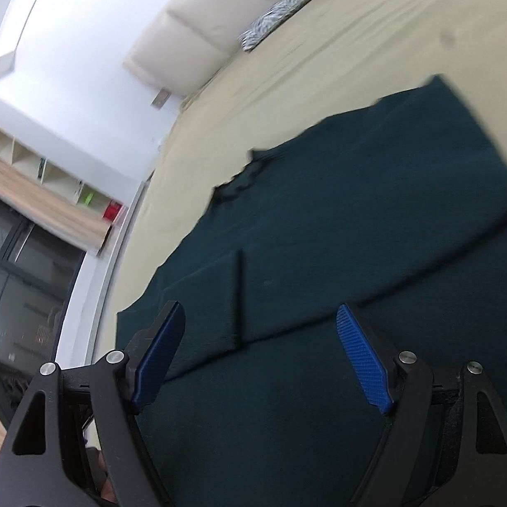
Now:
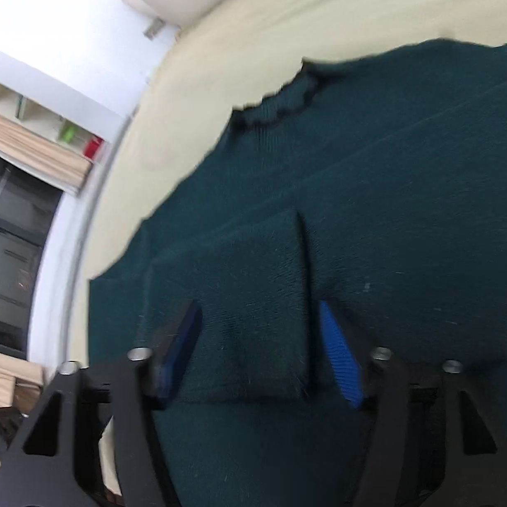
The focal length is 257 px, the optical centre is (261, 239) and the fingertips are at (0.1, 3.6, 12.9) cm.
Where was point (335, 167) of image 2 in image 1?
[259, 221]
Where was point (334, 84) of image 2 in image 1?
[271, 164]
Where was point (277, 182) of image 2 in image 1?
[233, 234]
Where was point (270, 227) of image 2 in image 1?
[221, 261]
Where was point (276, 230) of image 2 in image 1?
[224, 262]
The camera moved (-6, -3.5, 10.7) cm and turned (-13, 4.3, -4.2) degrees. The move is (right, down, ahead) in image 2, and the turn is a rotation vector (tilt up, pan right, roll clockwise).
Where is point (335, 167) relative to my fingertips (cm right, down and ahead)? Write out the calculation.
Same point in image 1: (259, 221)
Lens distortion: small
With the camera's turn undone = (259, 221) rotated by (13, -4.3, 4.2) degrees = (243, 159)
Parallax in x = 243 − 335 = -92 px
Pixels from centre = 243 − 261 = -18 px
Depth = (focal length × move right − pixels from centre × move ahead) ÷ parallax = (257 × (-6) − (-18) × 10.7) ÷ (-92) = (-1542 − (-192.6)) ÷ (-92) = -1349.4 ÷ (-92) = 14.7 cm
Right of the camera ≈ 4.5 cm
Down from the camera ≈ -4.4 cm
From the fingertips = (right, down, depth) − fingertips = (4.5, -4.4, 14.7) − (0.1, 3.6, 12.9) = (4.4, -8.0, 1.8) cm
Is that point where the fingertips would close? no
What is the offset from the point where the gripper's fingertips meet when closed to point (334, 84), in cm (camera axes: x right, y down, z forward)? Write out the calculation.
Same point in image 1: (271, 164)
Lens distortion: too large to triangulate
Depth ≈ 16.5 cm
Right of the camera ≈ 5.6 cm
Down from the camera ≈ -12.0 cm
From the fingertips = (right, down, depth) − fingertips = (5.6, -12.0, 16.5) − (0.1, 3.6, 12.9) = (5.5, -15.6, 3.6) cm
Is that point where the fingertips would close? no
